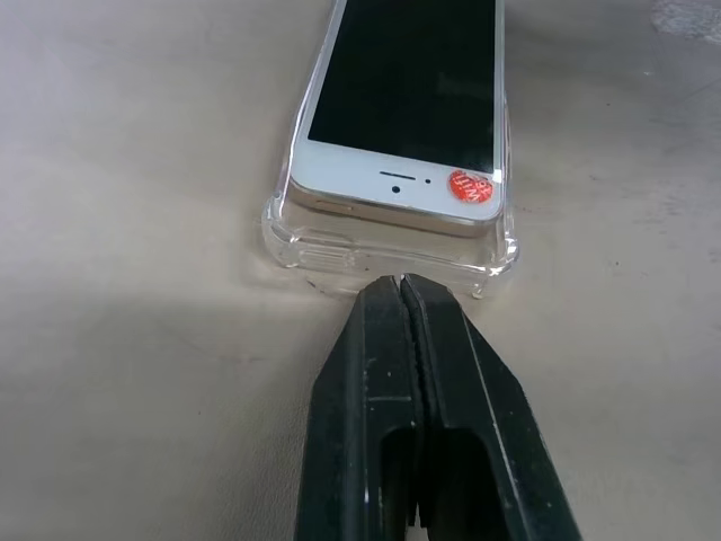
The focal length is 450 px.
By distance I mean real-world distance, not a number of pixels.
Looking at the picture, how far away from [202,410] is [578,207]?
4.35 inches

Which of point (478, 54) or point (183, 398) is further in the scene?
point (478, 54)

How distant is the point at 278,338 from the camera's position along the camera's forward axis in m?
0.100

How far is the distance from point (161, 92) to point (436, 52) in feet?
0.265

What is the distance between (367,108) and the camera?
0.116 m

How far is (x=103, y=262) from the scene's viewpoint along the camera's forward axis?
10.3 centimetres

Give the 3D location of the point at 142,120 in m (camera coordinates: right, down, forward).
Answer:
(-0.061, -0.042, 0.123)

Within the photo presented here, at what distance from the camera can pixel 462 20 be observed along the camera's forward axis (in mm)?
136

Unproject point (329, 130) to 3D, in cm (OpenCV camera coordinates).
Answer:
(-0.8, -3.5, 11.0)

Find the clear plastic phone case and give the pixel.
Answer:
(295, 239)

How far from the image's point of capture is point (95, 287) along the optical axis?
0.100 metres

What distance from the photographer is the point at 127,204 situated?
110 mm

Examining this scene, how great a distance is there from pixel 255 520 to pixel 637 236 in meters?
0.119

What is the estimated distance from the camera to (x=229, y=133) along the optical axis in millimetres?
124

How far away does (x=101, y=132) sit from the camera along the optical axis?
11.9 centimetres

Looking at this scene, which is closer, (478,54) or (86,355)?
(86,355)

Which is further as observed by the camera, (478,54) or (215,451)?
(478,54)

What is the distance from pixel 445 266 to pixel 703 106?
0.121 meters
